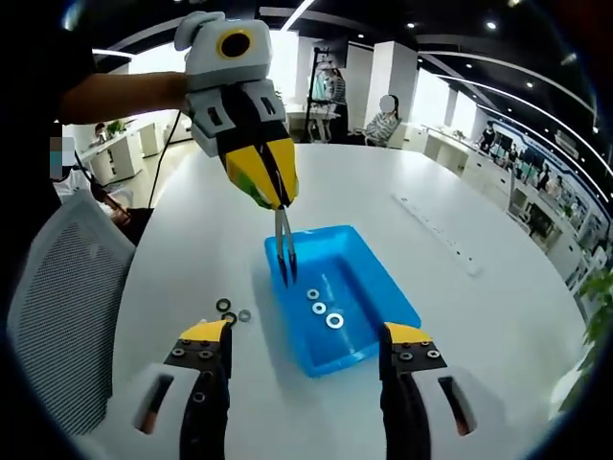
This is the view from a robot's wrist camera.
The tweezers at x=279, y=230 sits 150mm from the camera.
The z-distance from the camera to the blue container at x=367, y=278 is 244mm.
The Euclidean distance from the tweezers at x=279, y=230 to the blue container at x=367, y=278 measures 147mm.
